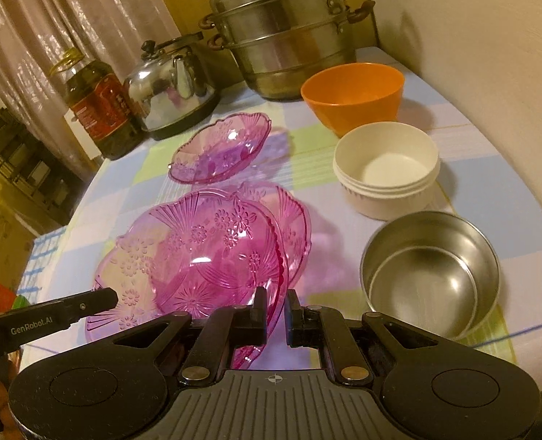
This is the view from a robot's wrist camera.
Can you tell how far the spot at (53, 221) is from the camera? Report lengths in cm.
It's 171.8 centimetres away.

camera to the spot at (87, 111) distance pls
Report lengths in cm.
Close to 53.6 centimetres.

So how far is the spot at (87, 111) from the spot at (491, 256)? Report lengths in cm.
roughly 80.7 centimetres

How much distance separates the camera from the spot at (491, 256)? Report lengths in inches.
5.9 inches.

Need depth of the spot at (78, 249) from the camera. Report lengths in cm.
Looks like 43.7 centimetres.

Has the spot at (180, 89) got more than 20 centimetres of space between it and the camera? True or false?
True

